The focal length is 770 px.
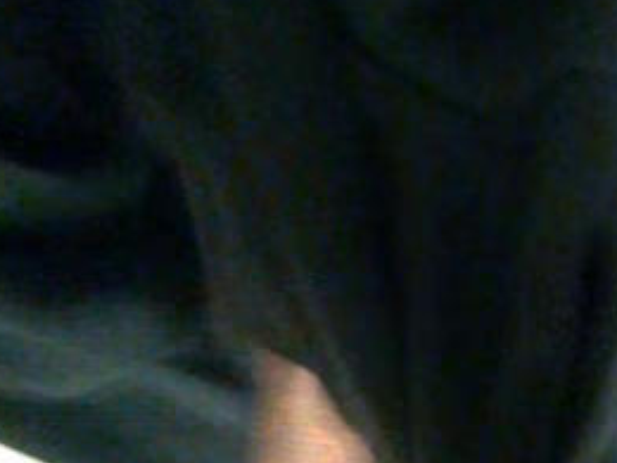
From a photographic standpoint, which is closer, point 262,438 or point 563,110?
point 563,110

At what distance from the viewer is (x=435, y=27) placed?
0.18m

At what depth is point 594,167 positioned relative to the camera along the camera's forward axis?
169mm

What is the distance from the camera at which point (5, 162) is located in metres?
0.21

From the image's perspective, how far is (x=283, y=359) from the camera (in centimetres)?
21.0

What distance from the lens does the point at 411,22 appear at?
0.602 feet

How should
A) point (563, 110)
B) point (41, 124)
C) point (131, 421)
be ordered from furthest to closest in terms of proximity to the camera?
point (131, 421)
point (41, 124)
point (563, 110)

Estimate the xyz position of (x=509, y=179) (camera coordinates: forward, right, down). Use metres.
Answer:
(0.172, 0.046, -0.012)

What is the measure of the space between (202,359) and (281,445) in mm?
33

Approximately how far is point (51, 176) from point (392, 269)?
3.67 inches

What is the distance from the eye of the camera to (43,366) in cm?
22.7

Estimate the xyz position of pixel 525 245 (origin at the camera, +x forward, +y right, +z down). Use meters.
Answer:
(0.167, 0.049, 0.003)

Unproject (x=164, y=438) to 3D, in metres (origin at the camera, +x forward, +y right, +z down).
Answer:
(0.231, -0.039, 0.059)

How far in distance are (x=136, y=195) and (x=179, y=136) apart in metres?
0.02

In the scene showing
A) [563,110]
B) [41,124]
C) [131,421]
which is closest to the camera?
[563,110]

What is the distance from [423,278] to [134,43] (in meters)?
0.09

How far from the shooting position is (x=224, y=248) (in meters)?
0.20

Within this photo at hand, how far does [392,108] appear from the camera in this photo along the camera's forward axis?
0.18 m

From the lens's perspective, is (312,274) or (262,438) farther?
(262,438)

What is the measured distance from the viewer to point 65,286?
212 millimetres

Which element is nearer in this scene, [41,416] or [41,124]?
[41,124]

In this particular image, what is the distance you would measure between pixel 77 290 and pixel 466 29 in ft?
0.39

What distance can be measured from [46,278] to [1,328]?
2.1 centimetres
